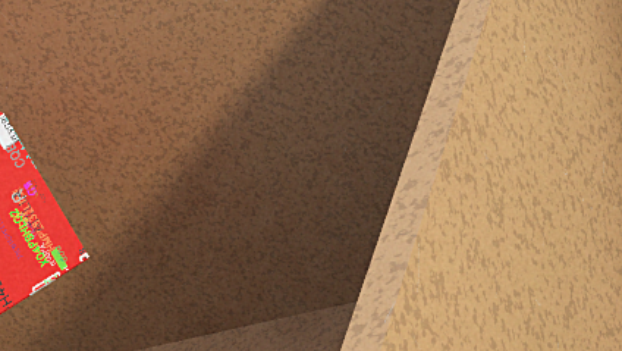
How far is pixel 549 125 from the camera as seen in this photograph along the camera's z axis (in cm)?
39.6

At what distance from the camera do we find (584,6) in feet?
1.45

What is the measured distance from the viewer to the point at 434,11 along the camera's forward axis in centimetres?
60.7

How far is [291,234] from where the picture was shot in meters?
0.70

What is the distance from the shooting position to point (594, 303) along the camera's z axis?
1.290ft

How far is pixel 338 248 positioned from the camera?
2.287 feet
